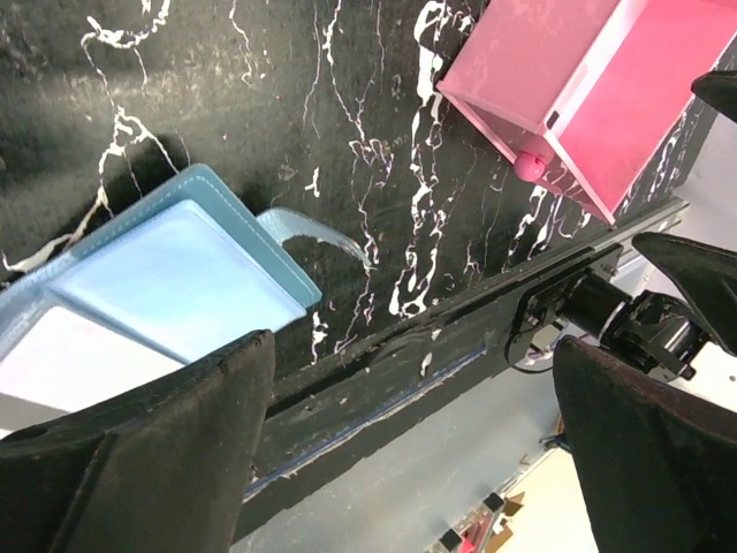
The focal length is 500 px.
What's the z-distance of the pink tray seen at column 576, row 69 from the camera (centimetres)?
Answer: 22.8 cm
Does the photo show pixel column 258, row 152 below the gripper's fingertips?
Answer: no
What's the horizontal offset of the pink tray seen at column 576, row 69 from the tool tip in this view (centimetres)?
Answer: 7.5 cm to the right
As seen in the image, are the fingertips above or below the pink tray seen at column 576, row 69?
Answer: below
